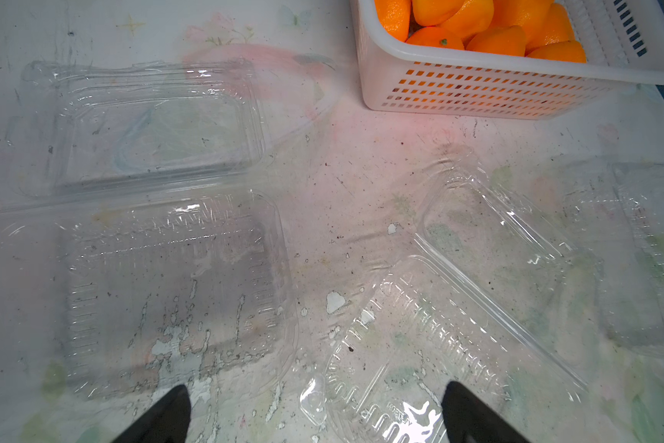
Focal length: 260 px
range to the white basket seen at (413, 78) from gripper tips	27 centimeters.
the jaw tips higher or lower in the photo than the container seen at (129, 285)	Lower.
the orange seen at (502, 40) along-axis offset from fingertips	28 centimeters.
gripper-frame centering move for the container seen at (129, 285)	17 centimeters to the left, then 5 centimeters down.
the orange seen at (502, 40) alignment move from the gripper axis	20 centimeters to the right, then 14 centimeters up.
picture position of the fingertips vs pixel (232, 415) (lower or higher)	Higher.
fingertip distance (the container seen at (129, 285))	22 centimeters.
